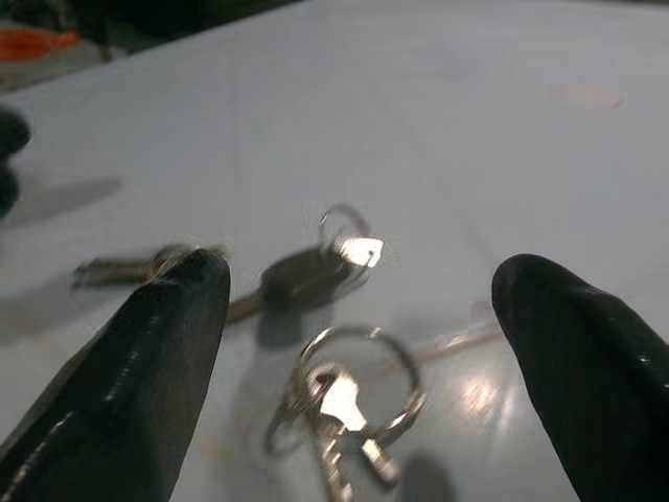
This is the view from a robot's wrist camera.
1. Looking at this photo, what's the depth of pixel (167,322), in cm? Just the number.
6.9
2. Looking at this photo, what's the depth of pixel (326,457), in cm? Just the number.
11.7
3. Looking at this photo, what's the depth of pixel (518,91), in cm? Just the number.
35.0
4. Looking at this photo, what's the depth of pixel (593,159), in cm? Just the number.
26.1
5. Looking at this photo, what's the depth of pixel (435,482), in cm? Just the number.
11.4
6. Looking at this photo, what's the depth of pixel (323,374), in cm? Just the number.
13.7
